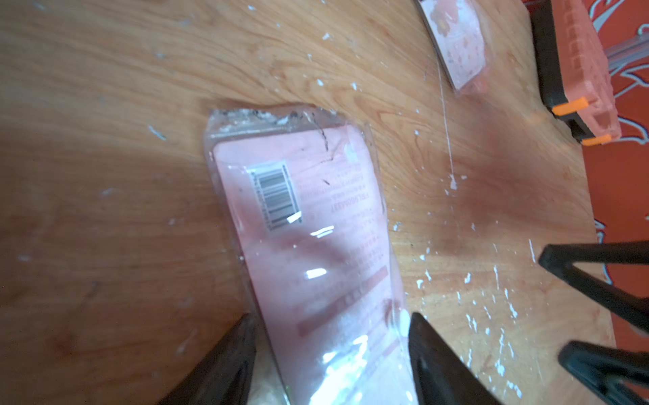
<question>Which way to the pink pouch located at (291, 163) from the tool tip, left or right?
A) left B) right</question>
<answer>A)</answer>
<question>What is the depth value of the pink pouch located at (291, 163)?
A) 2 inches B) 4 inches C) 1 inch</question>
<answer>B)</answer>
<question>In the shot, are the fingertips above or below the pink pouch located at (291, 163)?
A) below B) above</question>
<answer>A)</answer>
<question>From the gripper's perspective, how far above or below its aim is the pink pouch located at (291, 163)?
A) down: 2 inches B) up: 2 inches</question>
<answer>B)</answer>
